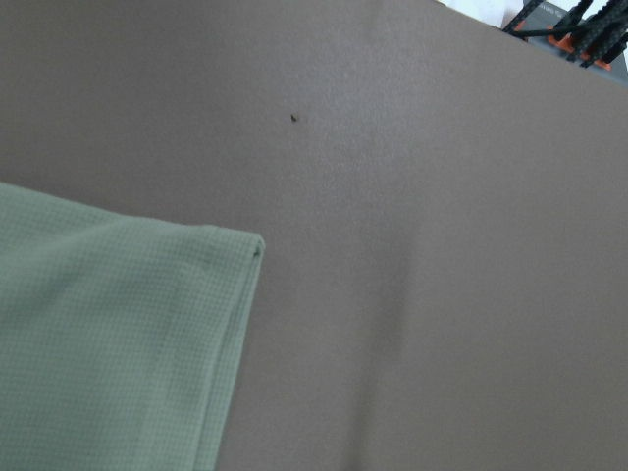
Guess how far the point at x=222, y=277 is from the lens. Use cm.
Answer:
The camera is 19.0 centimetres from the point at x=222, y=277.
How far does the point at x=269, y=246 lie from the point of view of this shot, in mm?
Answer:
199 millimetres, roughly.
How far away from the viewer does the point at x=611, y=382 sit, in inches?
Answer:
I'd say 9.3 inches.
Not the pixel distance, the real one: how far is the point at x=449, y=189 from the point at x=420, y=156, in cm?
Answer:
Estimated: 2.2 centimetres.
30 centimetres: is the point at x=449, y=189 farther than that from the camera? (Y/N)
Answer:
N.
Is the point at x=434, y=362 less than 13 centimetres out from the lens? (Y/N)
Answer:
N.
